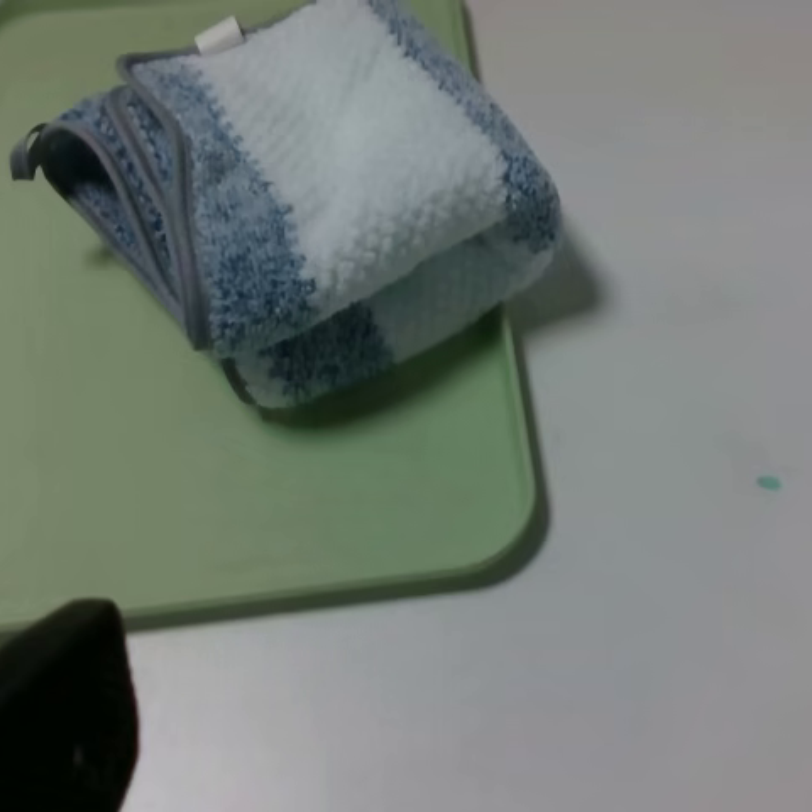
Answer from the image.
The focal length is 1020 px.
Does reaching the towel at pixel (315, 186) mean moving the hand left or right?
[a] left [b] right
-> [a]
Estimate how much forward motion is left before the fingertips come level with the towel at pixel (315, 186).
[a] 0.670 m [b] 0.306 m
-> [b]
